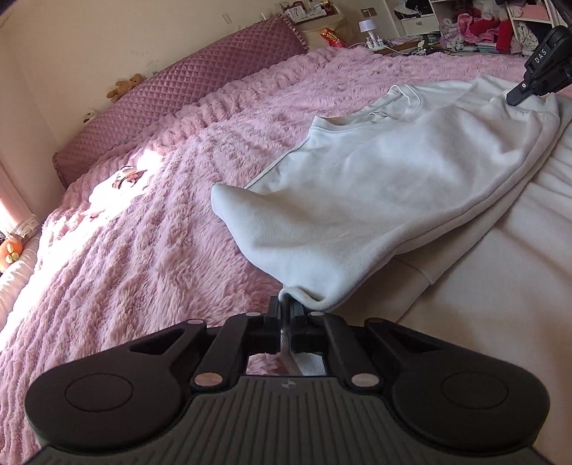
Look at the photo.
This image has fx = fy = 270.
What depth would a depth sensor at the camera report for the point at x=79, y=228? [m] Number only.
0.876

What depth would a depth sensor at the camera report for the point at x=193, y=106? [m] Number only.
1.348

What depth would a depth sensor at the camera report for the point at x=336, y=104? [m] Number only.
0.515

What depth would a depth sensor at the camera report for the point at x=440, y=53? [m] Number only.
0.717

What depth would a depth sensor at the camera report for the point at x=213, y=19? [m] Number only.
1.484

